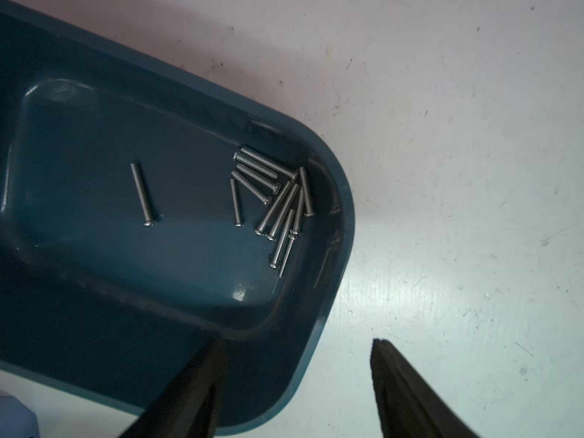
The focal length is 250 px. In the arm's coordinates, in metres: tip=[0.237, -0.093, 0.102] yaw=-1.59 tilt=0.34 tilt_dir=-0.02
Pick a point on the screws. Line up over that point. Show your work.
Screws: pixel (282, 196)
Where the gripper would land: (295, 271)
Error right in the picture ≈ -0.009 m
Error up in the picture ≈ 0.053 m
Picture right, in the arm's axes = (cos(yaw), sin(yaw)) = (cos(-1.59), sin(-1.59)) = (-0.019, -1.000)
Picture up, in the arm's axes = (-sin(yaw), cos(yaw)) = (1.000, -0.019)
Move = error right × picture right + error up × picture up = -0.009 × (-0.019, -1.000) + 0.053 × (1.000, -0.019) = (0.053, 0.008) m
Target = tip + move = (0.237, -0.093) + (0.053, 0.008) = (0.290, -0.085) m
Length of the move = √(0.053² + 0.008²) = 0.054 m
Lined up before the move (within 0.02 m)? 0.054 ≥ 0.02, so no
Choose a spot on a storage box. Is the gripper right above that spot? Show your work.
Storage box: pixel (76, 189)
Where the gripper would land: (295, 271)
Error right in the picture ≈ -0.159 m
Error up in the picture ≈ 0.058 m
Picture right, in the arm's axes = (cos(yaw), sin(yaw)) = (cos(-1.59), sin(-1.59)) = (-0.019, -1.000)
Picture up, in the arm's axes = (-sin(yaw), cos(yaw)) = (1.000, -0.019)
Move = error right × picture right + error up × picture up = -0.159 × (-0.019, -1.000) + 0.058 × (1.000, -0.019) = (0.061, 0.158) m
Target = tip + move = (0.237, -0.093) + (0.061, 0.158) = (0.298, 0.065) m
Length of the move = √(0.061² + 0.158²) = 0.169 m
Lined up (within 0.02 m)? 0.169 ≥ 0.02, so no
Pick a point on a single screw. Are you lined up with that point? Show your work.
Single screw: pixel (142, 194)
Where the gripper would land: (295, 271)
Error right in the picture ≈ -0.110 m
Error up in the picture ≈ 0.054 m
Picture right, in the arm's axes = (cos(yaw), sin(yaw)) = (cos(-1.59), sin(-1.59)) = (-0.019, -1.000)
Picture up, in the arm's axes = (-sin(yaw), cos(yaw)) = (1.000, -0.019)
Move = error right × picture right + error up × picture up = -0.110 × (-0.019, -1.000) + 0.054 × (1.000, -0.019) = (0.056, 0.109) m
Target = tip + move = (0.237, -0.093) + (0.056, 0.109) = (0.293, 0.016) m
Length of the move = √(0.056² + 0.109²) = 0.123 m
Lined up (within 0.02 m)? 0.123 ≥ 0.02, so no
